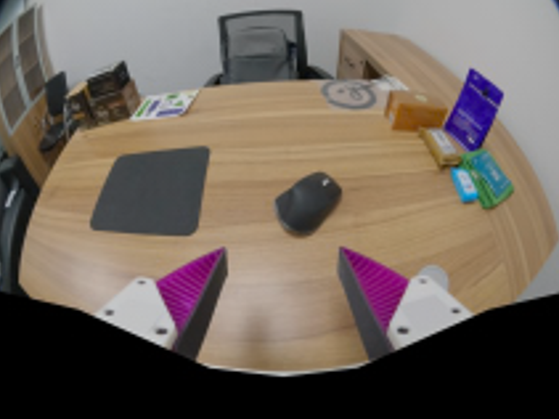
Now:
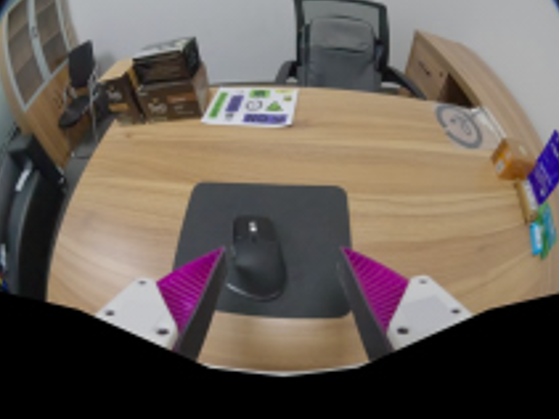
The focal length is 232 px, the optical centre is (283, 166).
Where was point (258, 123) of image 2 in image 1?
[165, 115]
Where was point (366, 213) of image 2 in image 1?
[222, 162]
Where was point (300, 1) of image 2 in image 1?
[224, 21]
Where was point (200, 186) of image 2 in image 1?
[120, 159]
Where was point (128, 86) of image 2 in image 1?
[84, 99]
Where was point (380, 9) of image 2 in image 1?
[295, 15]
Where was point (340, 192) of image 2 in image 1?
[205, 149]
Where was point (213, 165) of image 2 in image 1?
[130, 145]
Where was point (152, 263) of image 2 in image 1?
[84, 208]
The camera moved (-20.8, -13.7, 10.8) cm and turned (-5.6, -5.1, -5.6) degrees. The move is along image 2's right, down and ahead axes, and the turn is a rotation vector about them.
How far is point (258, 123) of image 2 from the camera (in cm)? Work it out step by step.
In image 1: (165, 115)
Lens distortion: too large to triangulate
Estimated depth ~ 47.8 cm
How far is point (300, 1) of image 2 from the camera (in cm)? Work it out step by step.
In image 1: (224, 21)
Lens distortion: too large to triangulate
Estimated depth ~ 80.3 cm
